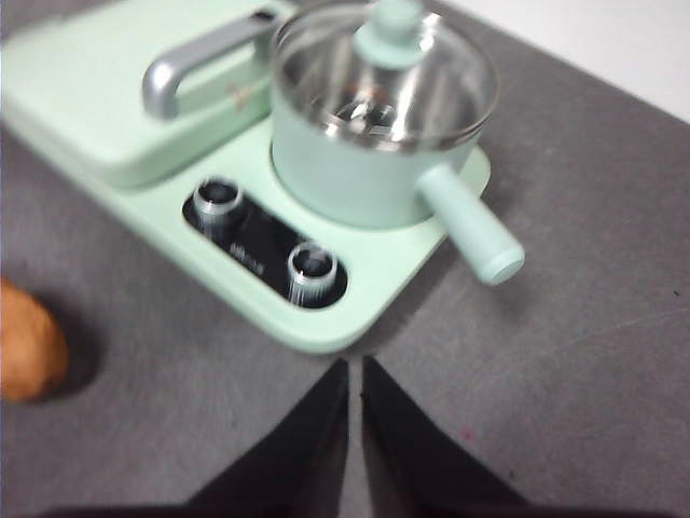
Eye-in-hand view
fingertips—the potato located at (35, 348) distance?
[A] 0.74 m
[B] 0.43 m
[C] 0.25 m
[C] 0.25 m
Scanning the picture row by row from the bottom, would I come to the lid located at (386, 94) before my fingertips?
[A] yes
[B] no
[B] no
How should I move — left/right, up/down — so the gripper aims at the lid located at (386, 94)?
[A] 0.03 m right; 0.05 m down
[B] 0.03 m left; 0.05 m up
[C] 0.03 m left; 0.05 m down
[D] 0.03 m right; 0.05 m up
[D] 0.03 m right; 0.05 m up
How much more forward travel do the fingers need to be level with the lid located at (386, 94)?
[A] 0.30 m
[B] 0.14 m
[A] 0.30 m
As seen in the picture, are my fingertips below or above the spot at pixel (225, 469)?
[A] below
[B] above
[B] above
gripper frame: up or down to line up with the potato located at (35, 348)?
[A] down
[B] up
[A] down
